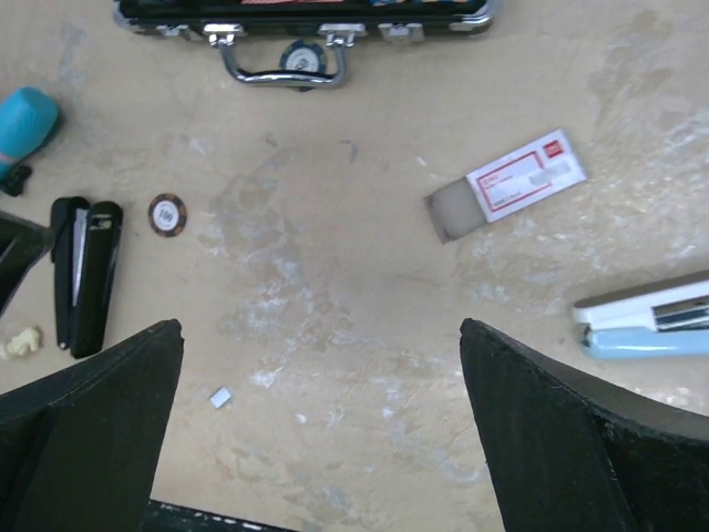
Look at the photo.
Distance, the pale blue stapler located at 676,316 to the small box located at 510,186? In m, please. Leave out the unit.
0.133

Camera distance of the small box located at 510,186? In m, please. Leave out the unit.
0.344

how far between point 499,42 and the staples located at 221,396
In m, please. Leave out the unit.
0.367

How far is point 627,134 from where the picture was taken? In m, please. Leave out the unit.
0.333

what is distance of point 634,238 to the camera
In m, please. Leave out the unit.
0.338

The pale blue stapler located at 676,316 vs the staples located at 221,396: is the first one nearer the camera?
yes

